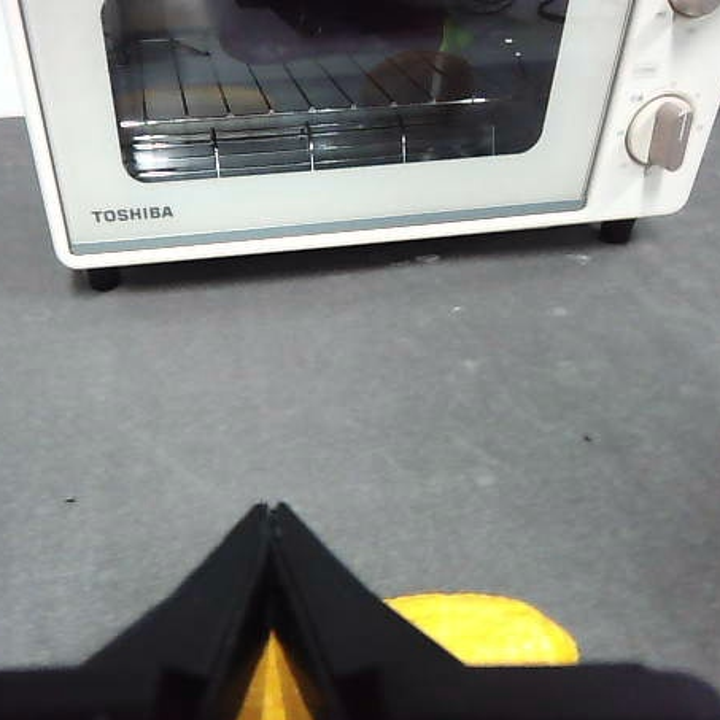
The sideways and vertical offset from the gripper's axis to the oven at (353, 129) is 1.7 inches right and 2.5 inches up.
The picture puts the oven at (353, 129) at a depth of 14.8 inches.
